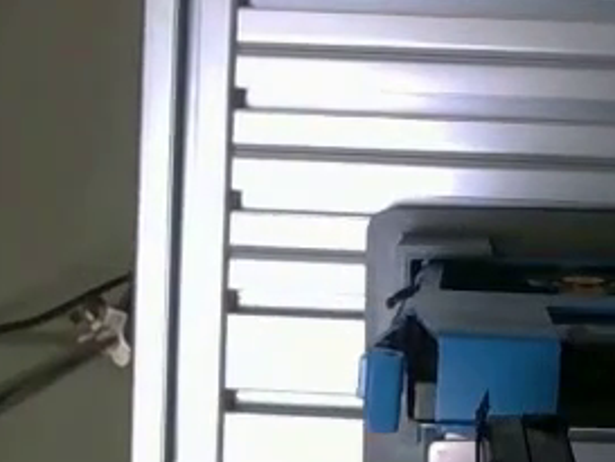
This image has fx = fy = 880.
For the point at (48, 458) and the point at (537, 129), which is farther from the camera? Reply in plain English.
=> The point at (48, 458), by depth.
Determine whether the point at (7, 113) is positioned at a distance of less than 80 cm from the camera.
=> no
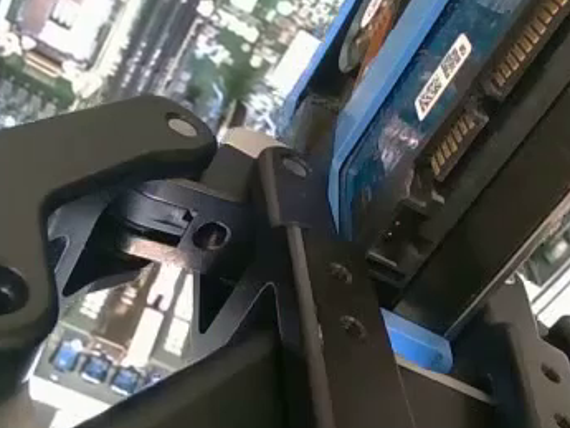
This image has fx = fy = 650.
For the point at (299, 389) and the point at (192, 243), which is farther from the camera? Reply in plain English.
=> The point at (192, 243), by depth.
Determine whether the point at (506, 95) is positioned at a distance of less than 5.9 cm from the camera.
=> no
